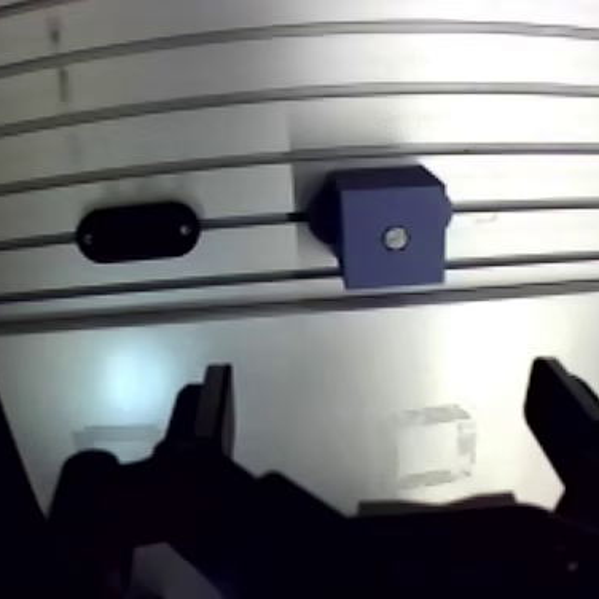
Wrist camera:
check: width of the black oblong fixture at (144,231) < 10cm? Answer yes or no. Yes.
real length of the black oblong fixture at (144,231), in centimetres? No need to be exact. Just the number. 10
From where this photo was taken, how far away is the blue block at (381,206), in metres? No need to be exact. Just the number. 0.42
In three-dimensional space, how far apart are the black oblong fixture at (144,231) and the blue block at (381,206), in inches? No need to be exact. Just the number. 7
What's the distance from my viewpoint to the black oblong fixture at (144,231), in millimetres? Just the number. 482
